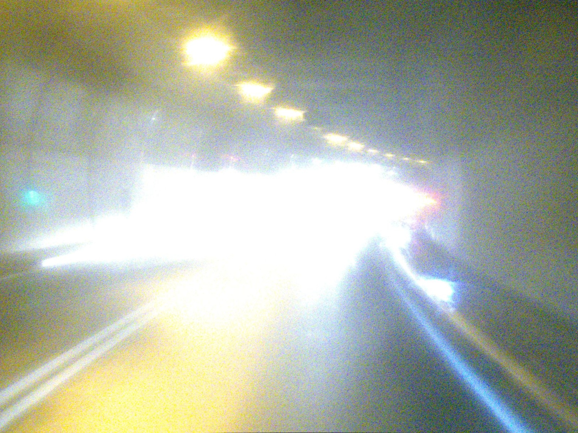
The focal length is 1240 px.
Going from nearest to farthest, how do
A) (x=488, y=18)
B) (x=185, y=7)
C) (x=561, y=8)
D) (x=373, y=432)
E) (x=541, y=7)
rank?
1. (x=373, y=432)
2. (x=561, y=8)
3. (x=541, y=7)
4. (x=488, y=18)
5. (x=185, y=7)

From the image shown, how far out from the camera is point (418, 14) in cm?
2357

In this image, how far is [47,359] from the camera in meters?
10.4

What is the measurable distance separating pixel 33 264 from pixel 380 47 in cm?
980

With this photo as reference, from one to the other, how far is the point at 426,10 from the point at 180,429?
16.6 meters

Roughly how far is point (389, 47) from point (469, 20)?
297 inches

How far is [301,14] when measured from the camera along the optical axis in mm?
23958

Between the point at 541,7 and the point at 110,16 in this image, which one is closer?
the point at 541,7

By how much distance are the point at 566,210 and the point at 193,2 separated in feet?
28.3

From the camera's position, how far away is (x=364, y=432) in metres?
7.76

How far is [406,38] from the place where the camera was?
2749 centimetres

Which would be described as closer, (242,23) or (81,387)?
(81,387)

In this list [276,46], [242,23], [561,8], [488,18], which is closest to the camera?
[561,8]

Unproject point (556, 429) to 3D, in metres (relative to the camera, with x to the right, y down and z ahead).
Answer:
(1.59, 1.26, 7.34)

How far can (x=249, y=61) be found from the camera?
1244 inches

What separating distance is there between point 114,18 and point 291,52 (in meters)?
7.00

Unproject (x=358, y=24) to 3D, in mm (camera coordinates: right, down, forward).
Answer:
(1425, -3937, 25513)

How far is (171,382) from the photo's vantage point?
10.0 meters

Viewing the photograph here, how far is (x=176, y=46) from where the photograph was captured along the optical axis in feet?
94.0

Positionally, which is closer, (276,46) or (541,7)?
(541,7)

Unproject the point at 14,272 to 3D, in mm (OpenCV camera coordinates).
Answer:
(-5043, 1027, 22790)

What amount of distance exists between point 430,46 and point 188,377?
19273 millimetres

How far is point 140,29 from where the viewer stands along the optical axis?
25832mm
